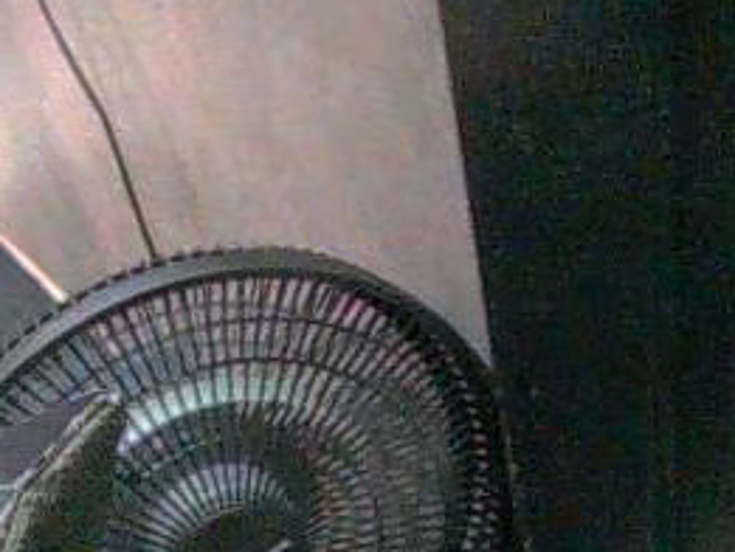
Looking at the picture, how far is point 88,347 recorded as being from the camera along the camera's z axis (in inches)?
21.62

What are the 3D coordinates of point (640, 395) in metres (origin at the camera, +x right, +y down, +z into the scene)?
(0.098, 0.043, 0.407)

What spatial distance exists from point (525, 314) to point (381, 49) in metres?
0.162

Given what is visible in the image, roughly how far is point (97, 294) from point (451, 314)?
0.189 meters

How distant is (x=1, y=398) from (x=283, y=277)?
14.7cm

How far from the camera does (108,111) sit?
2.946ft

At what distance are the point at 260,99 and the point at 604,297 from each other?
0.322 m

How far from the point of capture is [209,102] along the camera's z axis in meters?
0.731

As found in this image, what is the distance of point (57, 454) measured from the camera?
93 millimetres

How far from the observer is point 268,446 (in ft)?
1.976

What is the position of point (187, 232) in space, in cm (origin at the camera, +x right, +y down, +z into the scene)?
(-14.0, -3.4, 89.5)

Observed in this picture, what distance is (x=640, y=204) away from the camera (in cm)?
35.5

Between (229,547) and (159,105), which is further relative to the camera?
(159,105)

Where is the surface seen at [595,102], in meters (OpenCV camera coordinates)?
(0.069, -0.052, 0.344)

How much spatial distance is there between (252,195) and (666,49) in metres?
0.456

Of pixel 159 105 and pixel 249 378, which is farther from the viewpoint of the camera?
pixel 159 105

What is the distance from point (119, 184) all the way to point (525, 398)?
0.590 meters

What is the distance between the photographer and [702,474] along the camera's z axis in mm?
419

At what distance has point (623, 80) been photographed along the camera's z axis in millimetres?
330

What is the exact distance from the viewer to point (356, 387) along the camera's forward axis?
590mm
